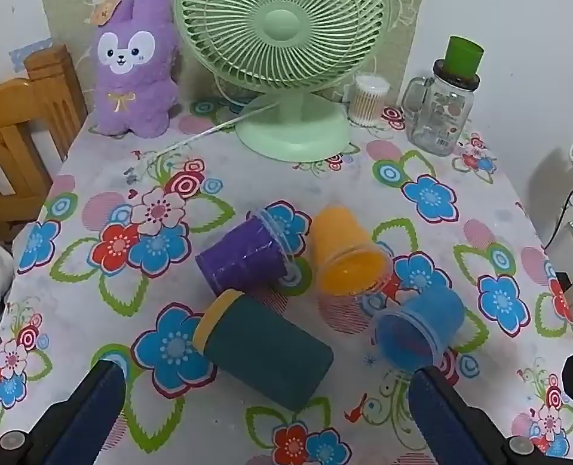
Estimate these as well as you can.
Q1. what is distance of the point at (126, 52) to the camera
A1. 0.439 m

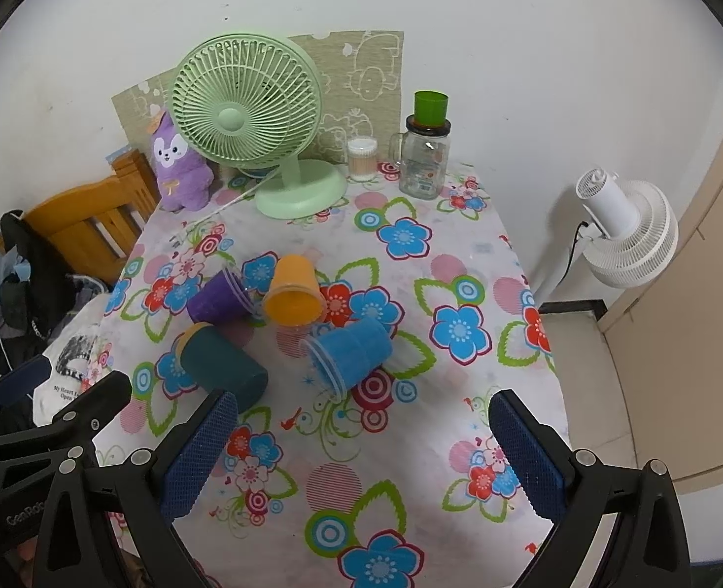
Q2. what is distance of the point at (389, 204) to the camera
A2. 0.515 m

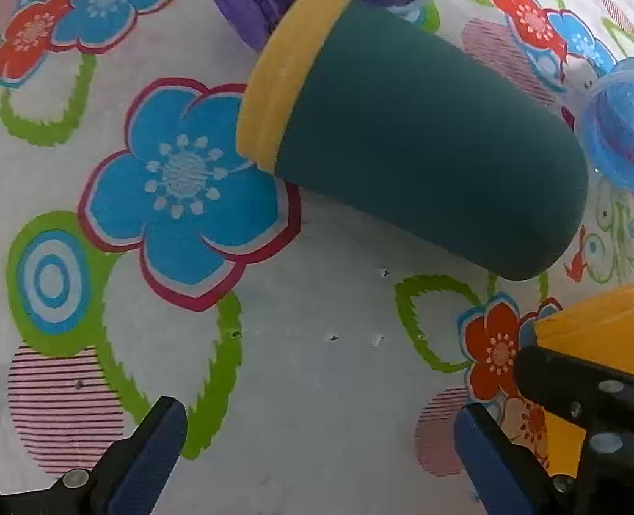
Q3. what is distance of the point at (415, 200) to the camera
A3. 0.103 m

